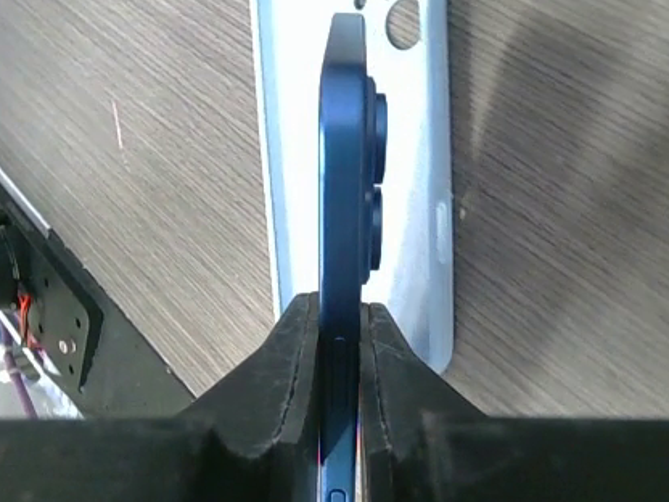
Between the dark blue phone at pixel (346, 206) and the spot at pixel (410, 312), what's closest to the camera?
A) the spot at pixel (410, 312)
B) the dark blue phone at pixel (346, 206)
B

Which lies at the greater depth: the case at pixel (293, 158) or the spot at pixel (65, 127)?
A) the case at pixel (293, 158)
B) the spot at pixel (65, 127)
B

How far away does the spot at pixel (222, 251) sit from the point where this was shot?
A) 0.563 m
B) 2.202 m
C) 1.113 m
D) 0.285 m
D

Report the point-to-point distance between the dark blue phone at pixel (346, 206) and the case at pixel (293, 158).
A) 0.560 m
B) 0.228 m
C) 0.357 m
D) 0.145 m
D

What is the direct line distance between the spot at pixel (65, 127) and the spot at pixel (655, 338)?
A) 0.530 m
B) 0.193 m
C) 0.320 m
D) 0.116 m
C

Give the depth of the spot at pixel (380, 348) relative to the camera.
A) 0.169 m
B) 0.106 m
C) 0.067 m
B

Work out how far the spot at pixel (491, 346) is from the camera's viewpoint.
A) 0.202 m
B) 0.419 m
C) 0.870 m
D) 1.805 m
A

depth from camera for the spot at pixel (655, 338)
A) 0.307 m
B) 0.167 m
B

